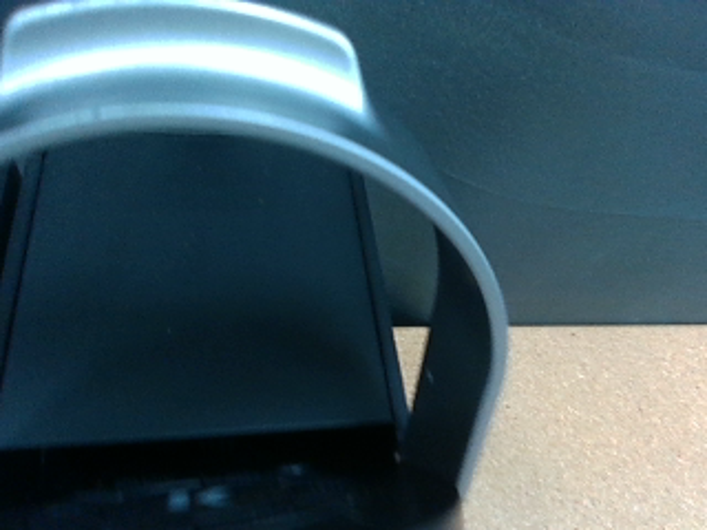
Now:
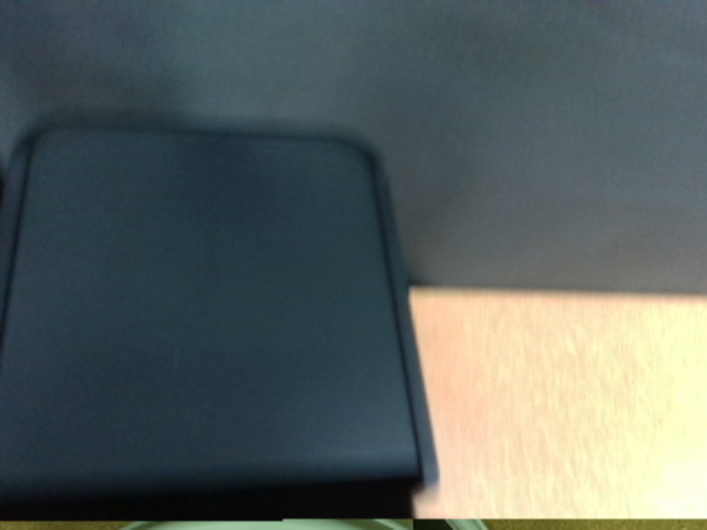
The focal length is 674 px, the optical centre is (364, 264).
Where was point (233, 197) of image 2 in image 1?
[226, 193]
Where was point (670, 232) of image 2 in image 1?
[663, 252]
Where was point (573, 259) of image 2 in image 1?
[573, 286]
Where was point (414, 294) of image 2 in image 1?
[422, 330]
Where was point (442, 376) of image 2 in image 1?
hidden
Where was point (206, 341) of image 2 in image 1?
[201, 308]
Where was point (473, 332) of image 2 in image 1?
hidden
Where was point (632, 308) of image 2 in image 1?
[641, 337]
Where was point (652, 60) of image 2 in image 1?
[613, 76]
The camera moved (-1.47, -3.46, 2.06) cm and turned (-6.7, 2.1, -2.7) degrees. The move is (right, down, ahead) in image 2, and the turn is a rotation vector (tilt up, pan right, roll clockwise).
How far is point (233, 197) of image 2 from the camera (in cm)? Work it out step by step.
In image 1: (226, 193)
Lens distortion: small
Without the rotation = (226, 193) rotated by (6.7, -2.1, 2.7) degrees = (202, 104)
Parallax in y = 104 - 197 = -93 px
Pixels from centre = 104 - 264 = -160 px
Depth = (focal length * move down - pixels from centre * move ahead) / parallax = (674 * (-3.46) - (-160) * 2.06) / (-93) = (-2332.04 - (-329.6)) / (-93) = -2002.44 / (-93) = 21.5 cm
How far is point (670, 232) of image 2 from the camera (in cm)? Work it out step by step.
In image 1: (663, 252)
Lens distortion: small
Without the rotation = (663, 252) rotated by (6.7, -2.1, 2.7) degrees = (638, 187)
Parallax in y = 187 - 232 = -45 px
Pixels from centre = 187 - 264 = -77 px
Depth = (focal length * move down - pixels from centre * move ahead) / parallax = (674 * (-3.46) - (-77) * 2.06) / (-45) = (-2332.04 - (-158.62)) / (-45) = -2173.42 / (-45) = 48.3 cm
